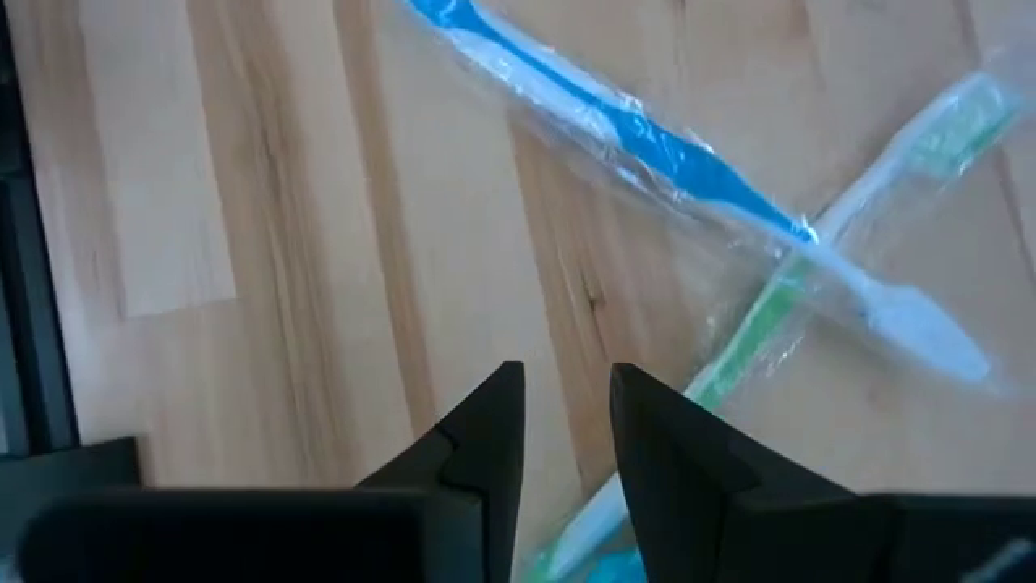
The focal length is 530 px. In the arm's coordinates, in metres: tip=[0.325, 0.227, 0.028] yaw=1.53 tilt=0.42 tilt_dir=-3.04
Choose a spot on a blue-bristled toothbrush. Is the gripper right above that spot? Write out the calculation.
Blue-bristled toothbrush: pixel (897, 313)
Spot straight below the gripper: (564, 367)
Error right in the image ≈ 0.091 m
Error up in the image ≈ 0.015 m
Image right, in the arm's axes = (cos(yaw), sin(yaw)) = (cos(1.53), sin(1.53)) = (0.041, 0.999)
Image up, in the arm's axes = (-sin(yaw), cos(yaw)) = (-0.999, 0.041)
Move = error right * image right + error up * image up = 0.091 * (0.041, 0.999) + 0.015 * (-0.999, 0.041) = (-0.011, 0.092) m
New position = tip + move = (0.325, 0.227) + (-0.011, 0.092) = (0.314, 0.319) m
Distance to move = sqrt((-0.011)^2 + 0.092^2) = 0.093 m
Lined up (within 0.02 m)? 0.093 >= 0.02, so no
